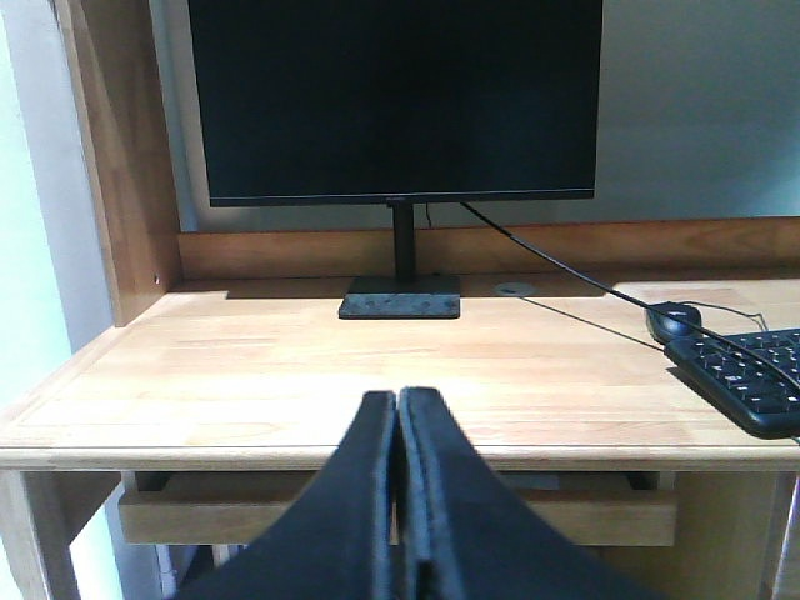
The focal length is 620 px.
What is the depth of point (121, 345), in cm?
79.3
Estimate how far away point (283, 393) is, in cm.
66.2
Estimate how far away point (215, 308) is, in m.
0.917
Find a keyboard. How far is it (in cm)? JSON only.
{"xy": [750, 376], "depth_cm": 59.5}
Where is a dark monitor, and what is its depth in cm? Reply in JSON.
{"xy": [394, 101], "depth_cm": 82.2}
